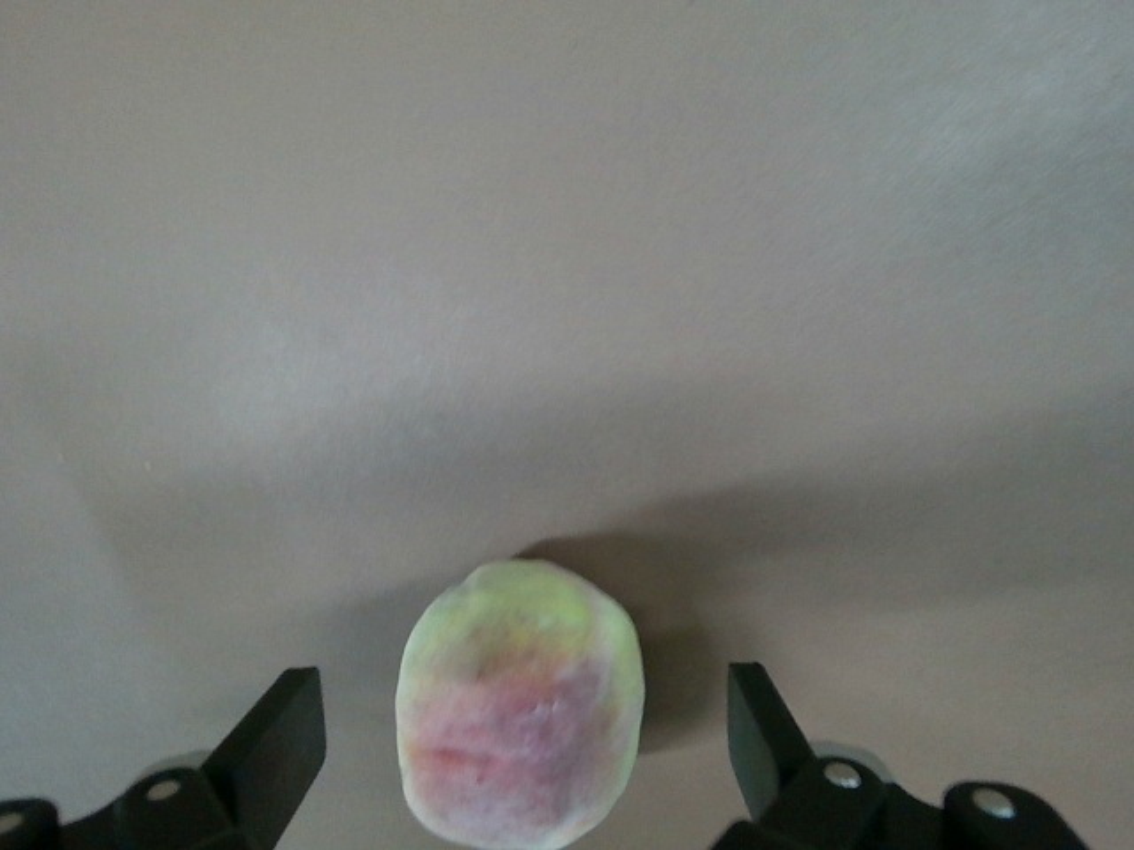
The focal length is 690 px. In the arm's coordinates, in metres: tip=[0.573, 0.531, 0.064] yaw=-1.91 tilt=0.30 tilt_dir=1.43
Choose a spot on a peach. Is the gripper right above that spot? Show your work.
Peach: pixel (521, 689)
Where the gripper would land: (550, 641)
Gap right in the image ≈ -0.004 m
Gap up in the image ≈ -0.009 m
Image right, in the arm's axes = (cos(yaw), sin(yaw)) = (cos(-1.91), sin(-1.91)) = (-0.333, -0.943)
Image up, in the arm's axes = (-sin(yaw), cos(yaw)) = (0.943, -0.333)
Move = gap right * image right + gap up * image up = -0.004 * (-0.333, -0.943) + (-0.009) * (0.943, -0.333) = (-0.007, 0.007) m
Goal = tip + move = (0.573, 0.531) + (-0.007, 0.007) = (0.566, 0.538) m
Length of the move = sqrt((-0.007)^2 + 0.007^2) = 0.010 m
Lined up (within 0.02 m)? 0.010 < 0.02, so yes
